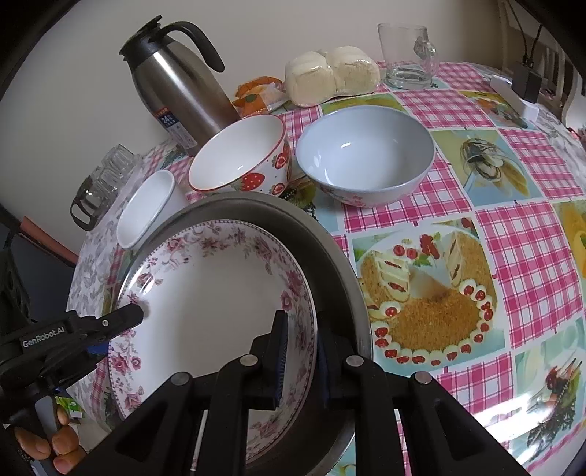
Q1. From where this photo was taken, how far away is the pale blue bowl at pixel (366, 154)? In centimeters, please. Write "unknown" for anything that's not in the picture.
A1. 19.0

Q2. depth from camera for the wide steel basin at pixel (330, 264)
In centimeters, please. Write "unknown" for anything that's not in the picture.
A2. 11.5

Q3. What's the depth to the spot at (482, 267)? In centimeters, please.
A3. 13.4

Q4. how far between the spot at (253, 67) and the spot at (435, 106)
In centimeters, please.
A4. 38.0

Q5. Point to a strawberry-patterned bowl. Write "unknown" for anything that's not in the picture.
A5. (238, 157)

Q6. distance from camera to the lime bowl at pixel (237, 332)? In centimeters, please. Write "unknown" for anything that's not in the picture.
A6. unknown

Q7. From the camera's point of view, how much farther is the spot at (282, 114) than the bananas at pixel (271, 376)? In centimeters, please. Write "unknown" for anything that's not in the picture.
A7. unknown

